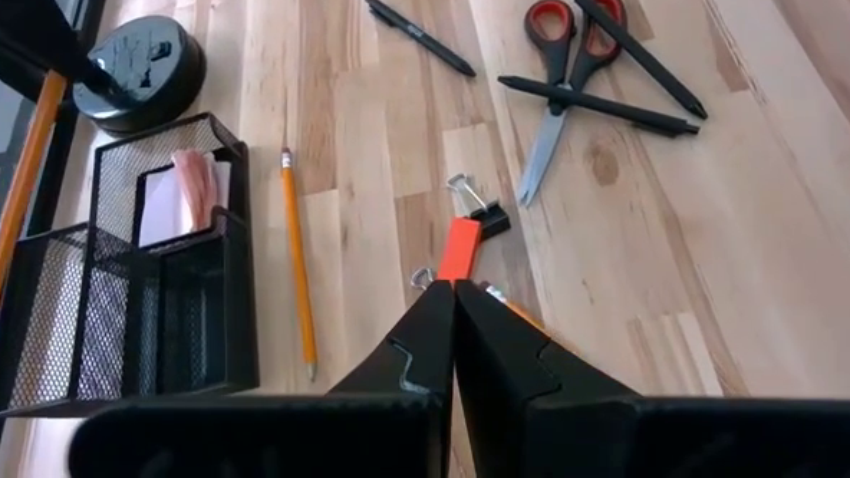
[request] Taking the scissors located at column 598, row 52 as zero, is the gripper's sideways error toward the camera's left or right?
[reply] left
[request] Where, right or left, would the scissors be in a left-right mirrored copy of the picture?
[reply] left
